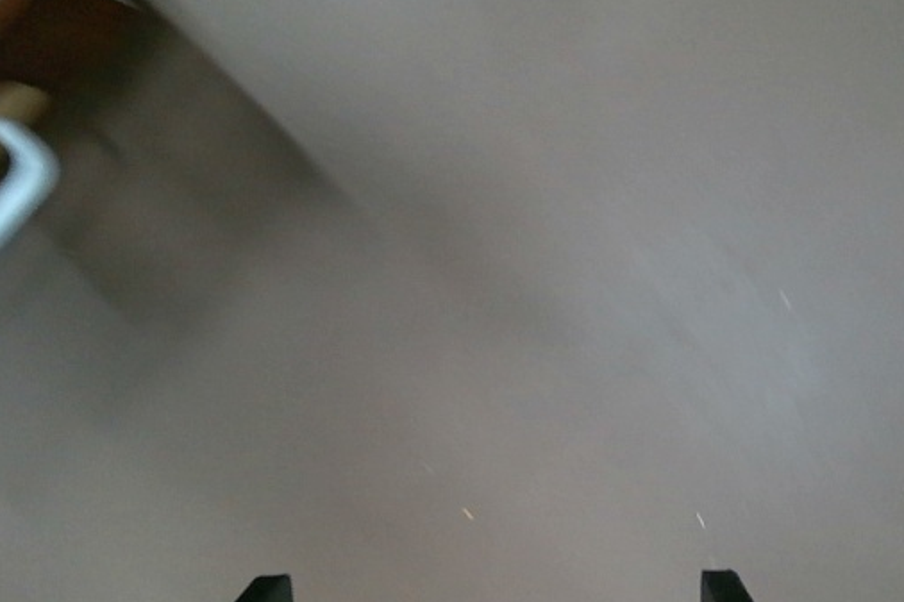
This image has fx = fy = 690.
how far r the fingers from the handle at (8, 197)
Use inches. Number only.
13.7

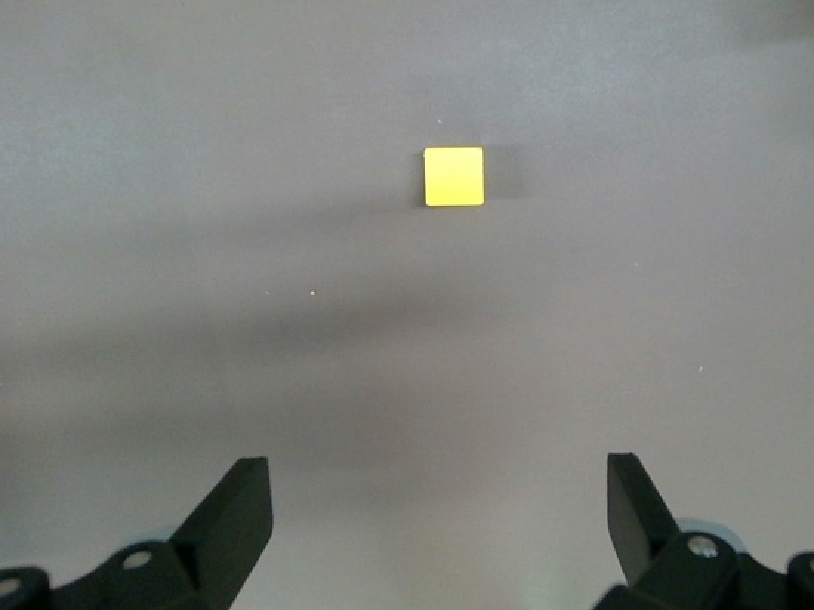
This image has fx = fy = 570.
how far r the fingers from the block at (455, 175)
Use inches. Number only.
13.6

